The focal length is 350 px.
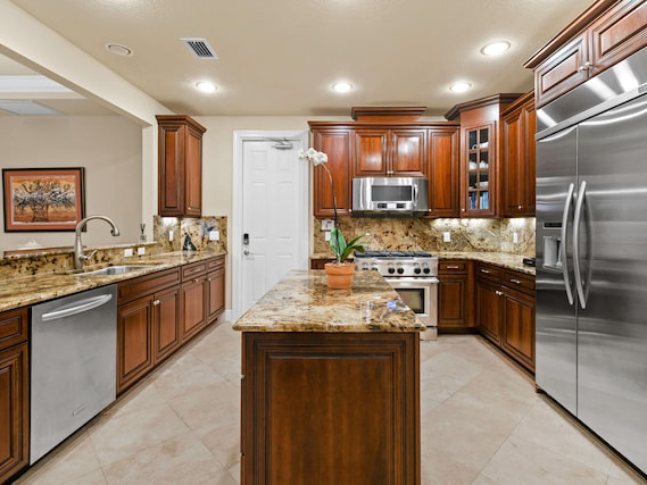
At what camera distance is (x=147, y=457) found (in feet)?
6.29

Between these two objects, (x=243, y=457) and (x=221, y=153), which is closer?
(x=243, y=457)

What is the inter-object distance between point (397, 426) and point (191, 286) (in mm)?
2870

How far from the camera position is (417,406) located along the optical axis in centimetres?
132

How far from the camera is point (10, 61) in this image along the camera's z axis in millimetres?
3396

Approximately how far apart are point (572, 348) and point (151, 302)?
301cm

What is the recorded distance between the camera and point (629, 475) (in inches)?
67.9

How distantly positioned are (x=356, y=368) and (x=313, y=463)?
1.30ft

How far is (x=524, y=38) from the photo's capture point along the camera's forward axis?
2730 mm

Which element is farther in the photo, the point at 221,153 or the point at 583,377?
the point at 221,153

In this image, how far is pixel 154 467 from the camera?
184cm

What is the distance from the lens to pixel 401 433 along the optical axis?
1.32m

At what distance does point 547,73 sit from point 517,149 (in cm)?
121

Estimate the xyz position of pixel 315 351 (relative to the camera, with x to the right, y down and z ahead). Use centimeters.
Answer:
(-3, 41, 133)

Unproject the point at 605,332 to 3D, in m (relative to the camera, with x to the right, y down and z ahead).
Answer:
(1.51, 0.48, 1.87)

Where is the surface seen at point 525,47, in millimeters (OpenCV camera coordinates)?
(1665, -1608, 2871)

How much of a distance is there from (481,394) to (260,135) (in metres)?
3.82

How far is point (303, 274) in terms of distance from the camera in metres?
2.61

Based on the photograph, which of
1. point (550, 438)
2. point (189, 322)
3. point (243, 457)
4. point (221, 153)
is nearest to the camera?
point (243, 457)

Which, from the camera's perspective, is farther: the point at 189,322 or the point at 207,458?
the point at 189,322

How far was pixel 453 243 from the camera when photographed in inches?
181

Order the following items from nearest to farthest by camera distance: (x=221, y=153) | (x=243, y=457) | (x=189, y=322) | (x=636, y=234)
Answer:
1. (x=243, y=457)
2. (x=636, y=234)
3. (x=189, y=322)
4. (x=221, y=153)

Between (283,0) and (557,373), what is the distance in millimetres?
3036
